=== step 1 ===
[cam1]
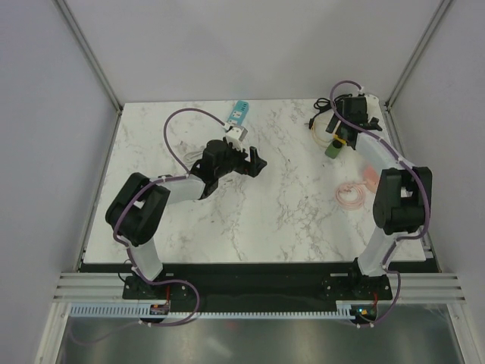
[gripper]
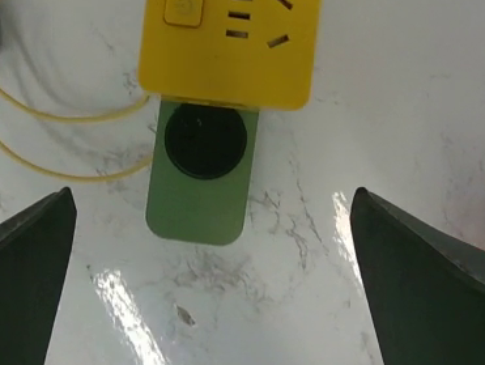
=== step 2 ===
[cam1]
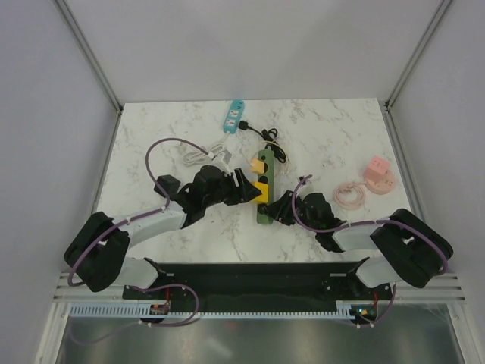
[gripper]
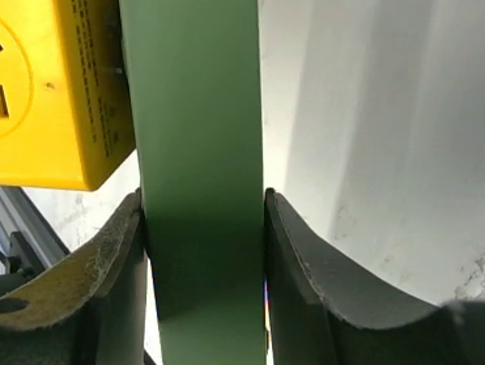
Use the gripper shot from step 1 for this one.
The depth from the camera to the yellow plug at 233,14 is 17 cm.
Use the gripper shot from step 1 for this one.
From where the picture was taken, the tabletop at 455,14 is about 25 cm away.
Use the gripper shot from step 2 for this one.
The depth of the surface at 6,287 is 47 cm.
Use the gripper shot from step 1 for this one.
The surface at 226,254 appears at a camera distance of 27 cm.
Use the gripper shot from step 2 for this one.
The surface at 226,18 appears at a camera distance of 10 cm.
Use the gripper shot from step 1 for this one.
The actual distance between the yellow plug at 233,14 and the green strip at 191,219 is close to 10 cm.
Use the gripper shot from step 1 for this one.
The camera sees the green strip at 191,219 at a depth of 24 cm.
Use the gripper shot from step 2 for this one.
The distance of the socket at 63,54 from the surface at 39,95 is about 1 cm.
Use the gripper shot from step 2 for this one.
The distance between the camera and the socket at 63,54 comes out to 10 cm.
